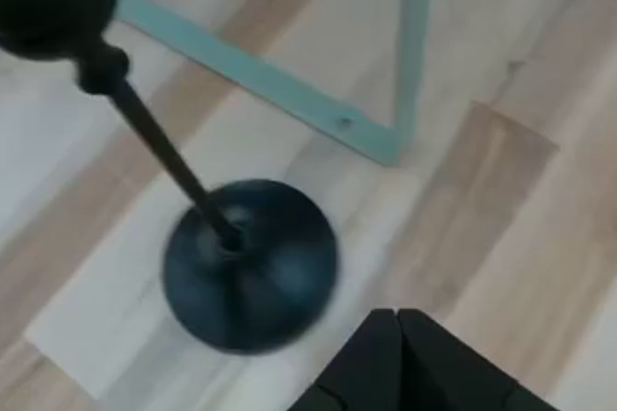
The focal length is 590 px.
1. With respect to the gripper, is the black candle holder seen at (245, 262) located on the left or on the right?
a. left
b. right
a. left
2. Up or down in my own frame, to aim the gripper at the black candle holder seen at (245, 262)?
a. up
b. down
b. down
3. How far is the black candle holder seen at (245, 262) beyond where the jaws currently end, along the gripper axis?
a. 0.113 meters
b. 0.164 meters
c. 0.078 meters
a. 0.113 meters
